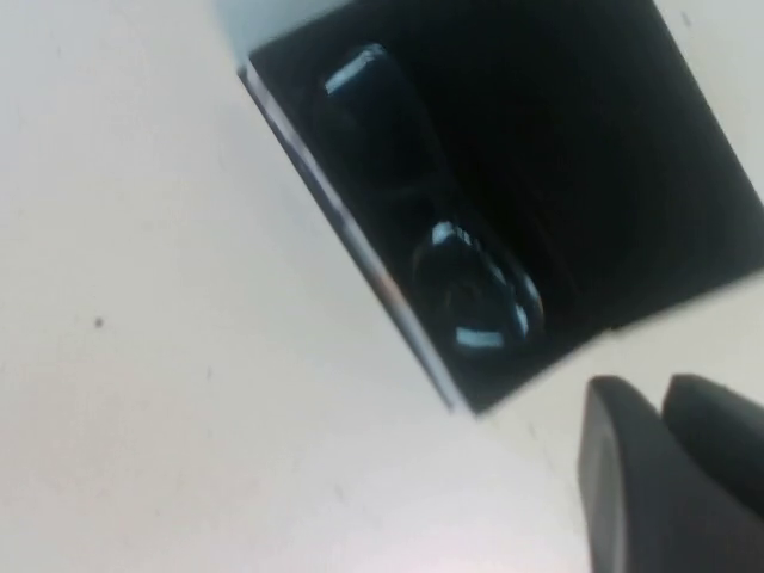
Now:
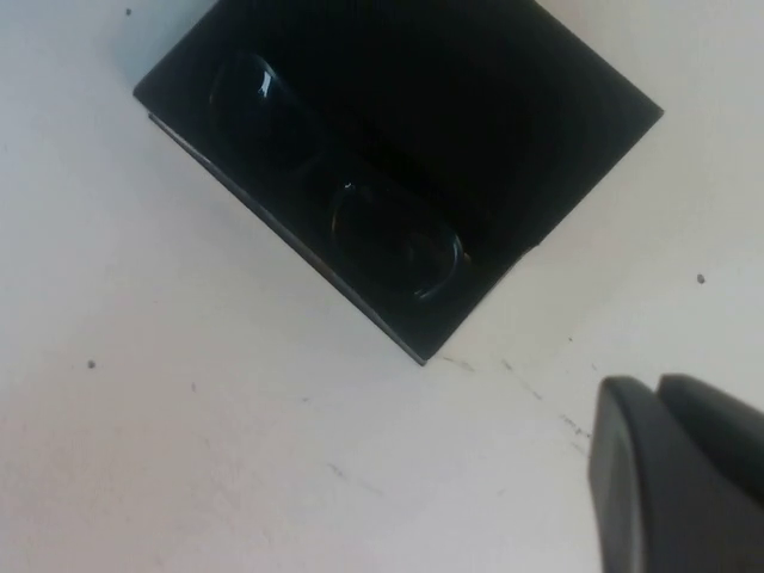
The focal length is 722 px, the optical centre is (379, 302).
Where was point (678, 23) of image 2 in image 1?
out of view
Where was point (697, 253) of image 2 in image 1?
[738, 340]
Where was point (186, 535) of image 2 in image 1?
[163, 510]
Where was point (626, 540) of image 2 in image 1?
on the gripper
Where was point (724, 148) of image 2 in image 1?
out of view
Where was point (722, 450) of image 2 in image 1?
on the gripper
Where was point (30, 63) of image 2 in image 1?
out of view
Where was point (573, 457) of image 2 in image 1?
[576, 512]
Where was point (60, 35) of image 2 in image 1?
out of view
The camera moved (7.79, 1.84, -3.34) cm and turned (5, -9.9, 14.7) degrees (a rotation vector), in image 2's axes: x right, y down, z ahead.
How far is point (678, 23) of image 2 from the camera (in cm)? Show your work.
Match in image 1: out of view, so can't triangulate
Estimated depth ≈ 35.4 cm
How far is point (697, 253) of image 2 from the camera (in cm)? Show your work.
Match in image 1: (738, 340)
Lens distortion: small
With the camera's turn undone = (738, 340) rotated by (-5, 9.9, -14.7) degrees = (916, 290)
Shift in x = 916 − 697 = 219 px
Pixels from centre = 916 − 379 = 537 px
Depth = (focal length × move right − pixels from centre × move ahead) ÷ shift = (722 × 7.79 − 537 × (-3.34)) ÷ 219 = (5624.38 − (-1793.58)) ÷ 219 = 7417.96 ÷ 219 = 33.9 cm
